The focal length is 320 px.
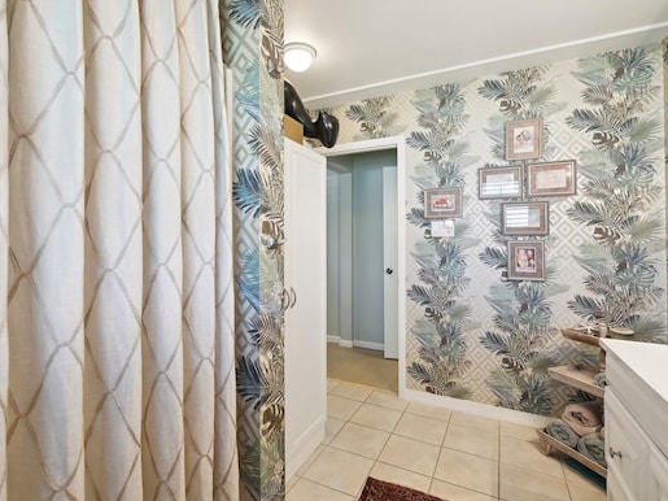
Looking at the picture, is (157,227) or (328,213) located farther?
(328,213)

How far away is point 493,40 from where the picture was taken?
202 cm

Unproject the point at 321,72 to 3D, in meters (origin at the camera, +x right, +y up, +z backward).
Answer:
(-0.10, 1.30, -2.35)

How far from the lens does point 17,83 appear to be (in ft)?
1.85

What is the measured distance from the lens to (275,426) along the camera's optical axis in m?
1.17

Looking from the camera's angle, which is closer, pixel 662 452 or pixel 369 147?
pixel 662 452

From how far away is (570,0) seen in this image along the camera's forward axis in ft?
5.58

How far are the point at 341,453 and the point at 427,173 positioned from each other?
6.69 feet

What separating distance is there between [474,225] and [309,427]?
178cm

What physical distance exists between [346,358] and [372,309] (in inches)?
26.7

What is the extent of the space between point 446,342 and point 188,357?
2.10m

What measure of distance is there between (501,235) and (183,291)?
2.20m

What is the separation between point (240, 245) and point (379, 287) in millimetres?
2935

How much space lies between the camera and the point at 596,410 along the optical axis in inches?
76.6

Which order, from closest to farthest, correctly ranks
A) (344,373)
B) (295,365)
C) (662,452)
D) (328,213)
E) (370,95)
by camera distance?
(662,452)
(295,365)
(370,95)
(344,373)
(328,213)

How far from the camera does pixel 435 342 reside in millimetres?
2542

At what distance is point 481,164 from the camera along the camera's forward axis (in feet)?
7.85

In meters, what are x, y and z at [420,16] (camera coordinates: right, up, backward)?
(0.47, 1.28, -1.79)

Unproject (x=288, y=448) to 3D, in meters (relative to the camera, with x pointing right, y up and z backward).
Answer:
(-0.25, -1.05, -1.70)

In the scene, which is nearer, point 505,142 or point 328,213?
point 505,142

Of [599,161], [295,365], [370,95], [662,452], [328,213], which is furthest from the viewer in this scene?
[328,213]

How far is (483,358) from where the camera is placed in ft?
7.88

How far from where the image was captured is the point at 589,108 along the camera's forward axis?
2.16m
